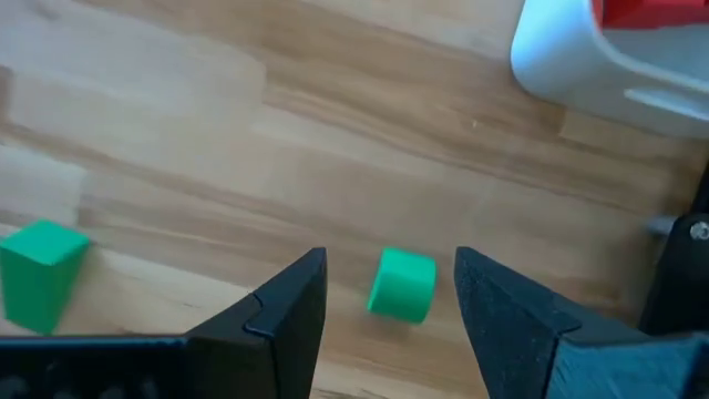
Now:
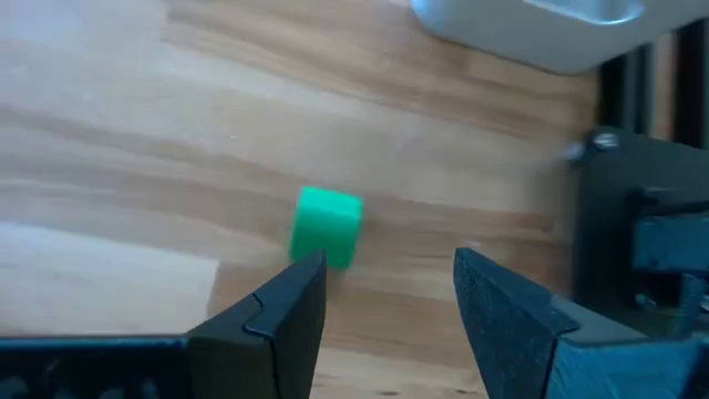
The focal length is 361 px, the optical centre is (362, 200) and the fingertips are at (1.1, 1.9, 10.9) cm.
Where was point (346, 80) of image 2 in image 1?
[431, 142]
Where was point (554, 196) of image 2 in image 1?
[630, 267]
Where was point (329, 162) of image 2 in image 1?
[408, 226]
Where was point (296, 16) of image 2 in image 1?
[387, 74]
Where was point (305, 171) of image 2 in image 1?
[385, 232]
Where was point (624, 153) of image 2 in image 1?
out of view
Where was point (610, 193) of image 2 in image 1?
[695, 277]
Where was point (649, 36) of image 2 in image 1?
out of view
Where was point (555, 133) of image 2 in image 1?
[644, 202]
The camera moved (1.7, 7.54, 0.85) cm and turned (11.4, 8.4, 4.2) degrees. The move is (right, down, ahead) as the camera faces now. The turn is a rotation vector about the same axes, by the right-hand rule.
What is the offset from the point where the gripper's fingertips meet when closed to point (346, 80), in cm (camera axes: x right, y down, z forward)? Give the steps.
Match in image 1: (431, 142)
Lens distortion: small
Corrected for the turn = (431, 142) rotated by (-11.4, -8.4, -4.2) degrees = (375, 212)
Disparity in y = 212 − 80 = 132 px
Pixels from centre = 212 − 200 = 12 px
Depth = (focal length × move down − pixels from centre × move ahead) ÷ disparity = (361 × 7.54 − 12 × 0.85) ÷ 132 = (2721.94 − 10.2) ÷ 132 = 2711.74 ÷ 132 = 20.5 cm
Right of the camera = (x − centre x) × depth ÷ focal length = (346 − 362) × 20.5 ÷ 361 = -0.9 cm
Down from the camera = (y − centre y) × depth ÷ focal length = (80 − 200) × 20.5 ÷ 361 = -6.8 cm
From the fingertips = (right, down, depth) − fingertips = (-0.9, -6.8, 20.5) − (1.1, 1.9, 10.9) = (-2.0, -8.7, 9.6) cm
If I closed now, would that point be between the fingertips? no
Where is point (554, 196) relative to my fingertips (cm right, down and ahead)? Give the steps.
Match in image 1: (630, 267)
Lens distortion: small
Corrected for the turn = (630, 267) rotated by (-11.4, -8.4, -4.2) degrees = (573, 317)
Disparity in y = 317 − 196 = 121 px
Pixels from centre = 317 − 200 = 117 px
Depth = (focal length × move down − pixels from centre × move ahead) ÷ disparity = (361 × 7.54 − 117 × 0.85) ÷ 121 = (2721.94 − 99.45) ÷ 121 = 2622.49 ÷ 121 = 21.7 cm
Right of the camera ≈ 11.7 cm
Down from the camera ≈ -0.2 cm
From the fingertips = (right, down, depth) − fingertips = (11.7, -0.2, 21.7) − (1.1, 1.9, 10.9) = (10.6, -2.1, 10.8) cm
If I closed now, would that point be between the fingertips? no
